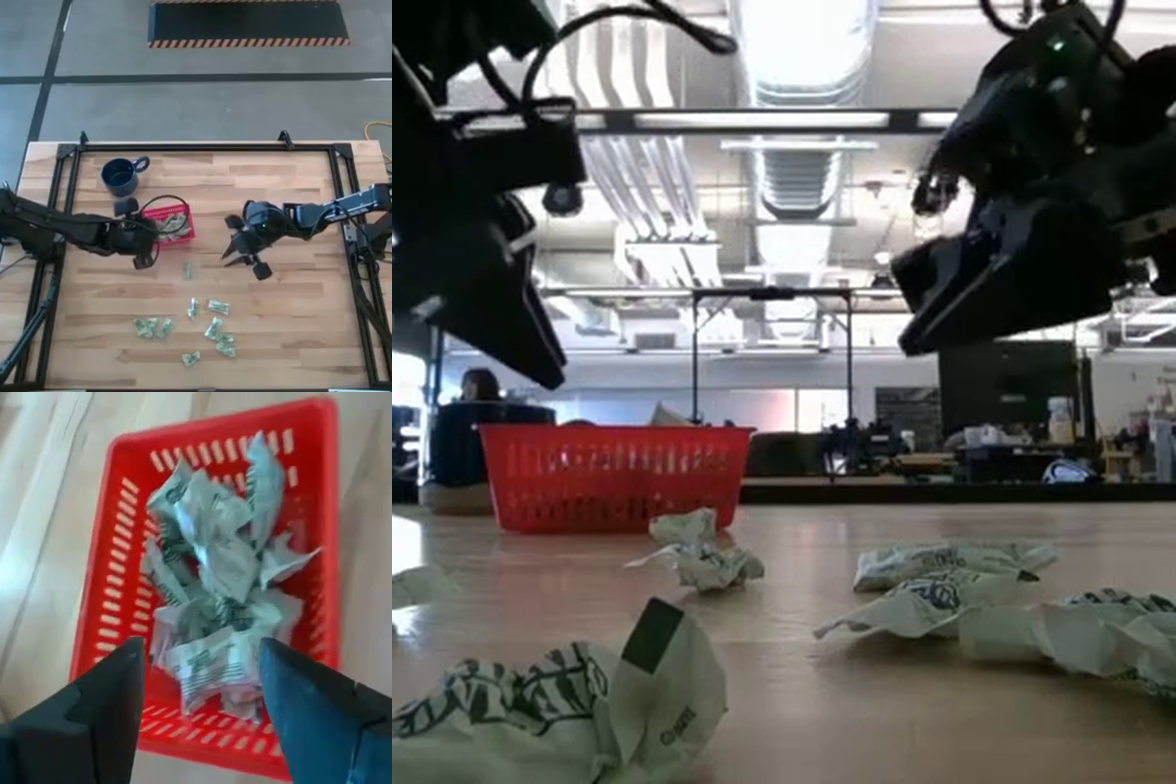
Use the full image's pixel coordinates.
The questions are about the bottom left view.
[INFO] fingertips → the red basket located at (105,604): 0.088 metres
